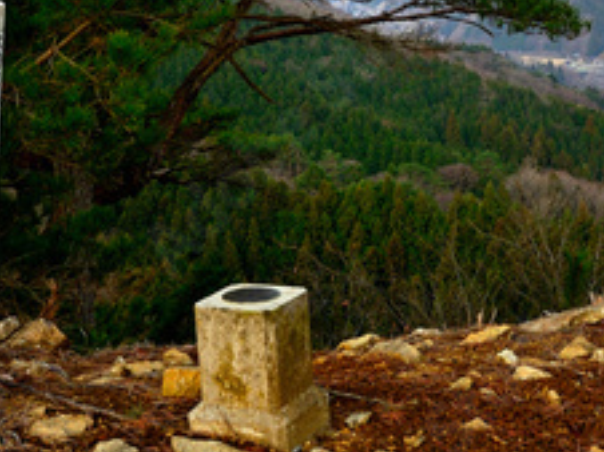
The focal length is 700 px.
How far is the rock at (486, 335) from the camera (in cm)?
339.1
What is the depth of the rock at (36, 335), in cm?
340.9
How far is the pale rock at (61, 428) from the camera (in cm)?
215.8
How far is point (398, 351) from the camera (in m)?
3.119
